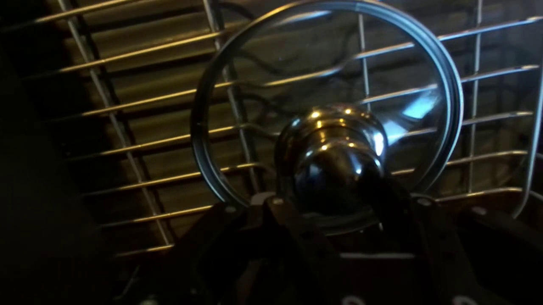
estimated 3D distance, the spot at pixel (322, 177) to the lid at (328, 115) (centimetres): 3.6
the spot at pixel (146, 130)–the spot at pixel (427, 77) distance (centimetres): 21.0
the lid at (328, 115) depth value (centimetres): 16.2
